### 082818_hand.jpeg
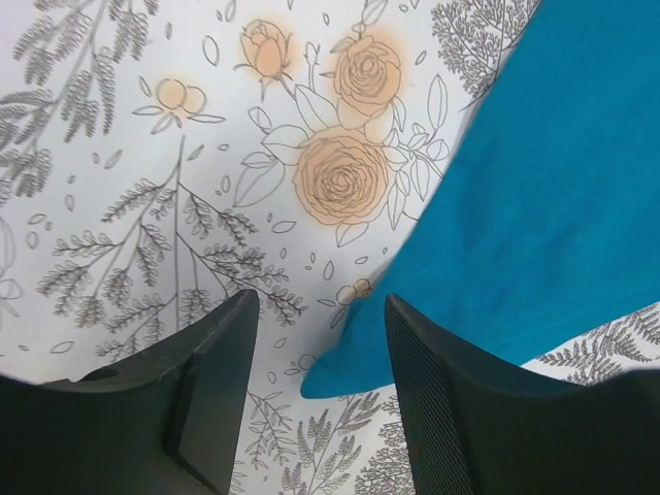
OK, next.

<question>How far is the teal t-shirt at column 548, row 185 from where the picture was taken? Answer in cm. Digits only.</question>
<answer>17.4</answer>
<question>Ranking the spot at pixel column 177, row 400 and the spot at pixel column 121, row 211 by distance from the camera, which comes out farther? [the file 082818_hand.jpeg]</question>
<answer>spot at pixel column 121, row 211</answer>
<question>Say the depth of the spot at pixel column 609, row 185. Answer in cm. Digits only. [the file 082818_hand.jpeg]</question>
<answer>17.7</answer>
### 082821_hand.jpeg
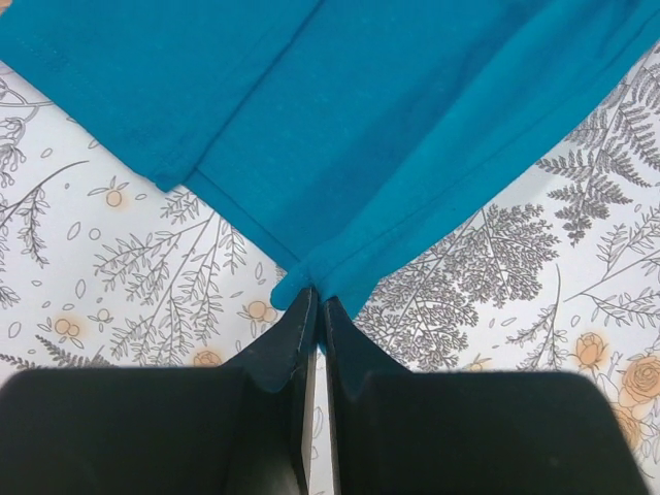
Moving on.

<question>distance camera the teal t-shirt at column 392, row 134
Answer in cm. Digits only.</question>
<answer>21.5</answer>
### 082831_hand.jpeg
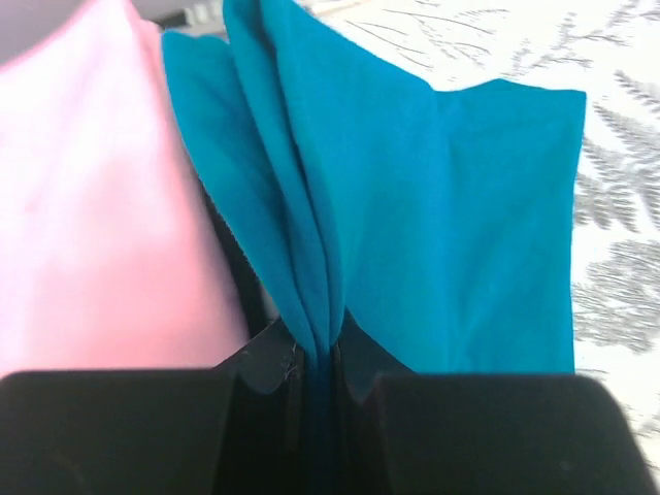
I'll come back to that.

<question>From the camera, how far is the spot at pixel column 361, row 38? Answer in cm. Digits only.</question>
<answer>23.0</answer>
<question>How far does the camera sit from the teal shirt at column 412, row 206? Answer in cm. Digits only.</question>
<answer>18.9</answer>
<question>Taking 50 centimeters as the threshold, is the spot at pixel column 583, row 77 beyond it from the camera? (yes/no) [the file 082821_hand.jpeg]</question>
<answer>No.</answer>
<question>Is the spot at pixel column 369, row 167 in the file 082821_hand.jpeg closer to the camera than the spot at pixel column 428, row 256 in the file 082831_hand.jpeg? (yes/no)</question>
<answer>No.</answer>
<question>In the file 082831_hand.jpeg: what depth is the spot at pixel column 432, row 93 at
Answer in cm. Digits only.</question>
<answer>21.4</answer>
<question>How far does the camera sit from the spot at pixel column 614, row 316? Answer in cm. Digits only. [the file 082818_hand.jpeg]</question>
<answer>19.1</answer>
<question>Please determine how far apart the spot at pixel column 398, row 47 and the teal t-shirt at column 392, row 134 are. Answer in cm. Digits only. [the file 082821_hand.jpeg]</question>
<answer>4.5</answer>
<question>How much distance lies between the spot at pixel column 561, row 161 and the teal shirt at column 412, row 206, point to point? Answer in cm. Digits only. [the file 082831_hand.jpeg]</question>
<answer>9.0</answer>
